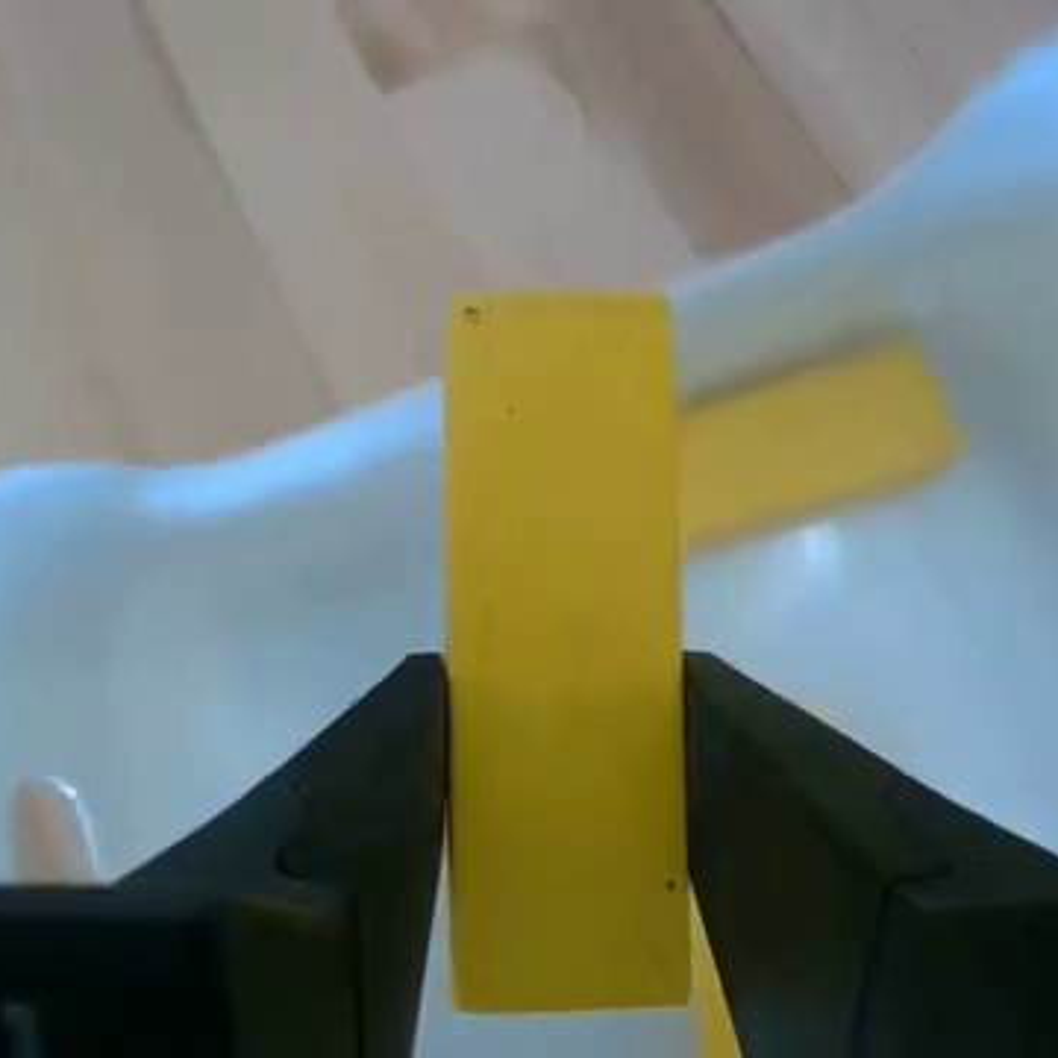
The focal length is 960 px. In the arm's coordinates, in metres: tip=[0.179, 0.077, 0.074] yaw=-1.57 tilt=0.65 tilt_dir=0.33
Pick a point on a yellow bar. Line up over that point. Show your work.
Yellow bar: pixel (562, 630)
Going straight down, the gripper lands at: (555, 695)
Offset right in the picture ≈ 0.003 m
Offset up in the picture ≈ 0.005 m
Picture right, in the arm's axes = (cos(yaw), sin(yaw)) = (cos(-1.57), sin(-1.57)) = (0.001, -1.000)
Picture up, in the arm's axes = (-sin(yaw), cos(yaw)) = (1.000, 0.001)
Move = offset right × picture right + offset up × picture up = 0.003 × (0.001, -1.000) + 0.005 × (1.000, 0.001) = (0.005, -0.003) m
Goal = tip + move = (0.179, 0.077) + (0.005, -0.003) = (0.184, 0.074) m
Length of the move = √(0.005² + (-0.003)²) = 0.006 m
Lined up already (within 0.02 m)? 0.006 < 0.02, so yes
